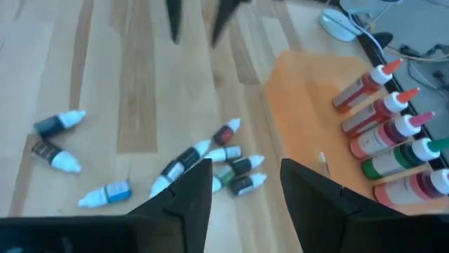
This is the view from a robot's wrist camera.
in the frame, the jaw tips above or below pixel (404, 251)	above
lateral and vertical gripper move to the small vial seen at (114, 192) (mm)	left by 121 and down by 85
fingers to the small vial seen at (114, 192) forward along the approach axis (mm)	93
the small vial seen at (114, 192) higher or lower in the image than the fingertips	lower
